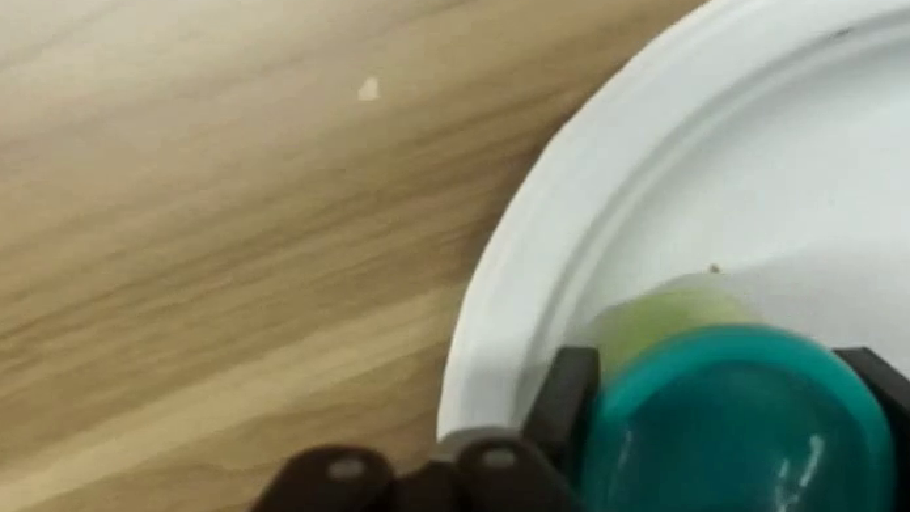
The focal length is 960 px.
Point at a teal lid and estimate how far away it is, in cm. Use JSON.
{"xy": [744, 474], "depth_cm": 16.1}
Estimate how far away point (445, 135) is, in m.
0.197
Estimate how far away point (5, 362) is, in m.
0.205
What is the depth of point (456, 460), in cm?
12.3
